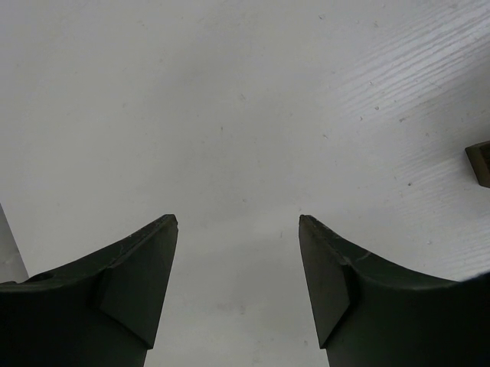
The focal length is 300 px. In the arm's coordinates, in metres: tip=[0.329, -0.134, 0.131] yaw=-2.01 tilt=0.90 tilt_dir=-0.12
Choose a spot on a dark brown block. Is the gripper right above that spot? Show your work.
Dark brown block: pixel (478, 152)
Spot straight below the gripper: (289, 200)
Offset right in the image ≈ 0.127 m
Offset up in the image ≈ 0.037 m
Image right, in the arm's axes = (cos(yaw), sin(yaw)) = (cos(-2.01), sin(-2.01)) = (-0.425, -0.905)
Image up, in the arm's axes = (-sin(yaw), cos(yaw)) = (0.905, -0.425)
Move = offset right × image right + offset up × image up = 0.127 × (-0.425, -0.905) + 0.037 × (0.905, -0.425) = (-0.020, -0.131) m
Goal = tip + move = (0.329, -0.134) + (-0.020, -0.131) = (0.309, -0.265) m
Length of the move = √((-0.020)² + (-0.131)²) = 0.133 m
Lined up (within 0.02 m)? 0.133 ≥ 0.02, so no
